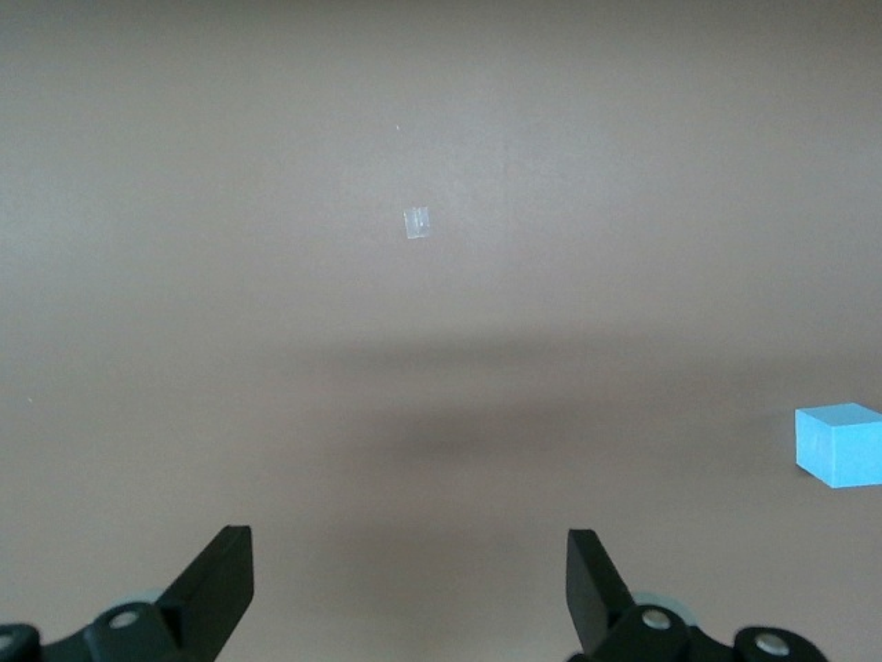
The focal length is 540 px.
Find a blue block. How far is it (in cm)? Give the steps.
Position in the image: (841, 443)
Edge pixels: (837, 404), (837, 487)
Apparent span = 487 - 404 = 83 px
Real span ≈ 8.2 cm
Distance = focal length · real span / apparent span = 540 · 8.2 / 83 = 53.3 cm
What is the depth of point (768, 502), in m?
0.56
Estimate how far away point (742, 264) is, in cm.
52.3
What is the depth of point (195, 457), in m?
0.59
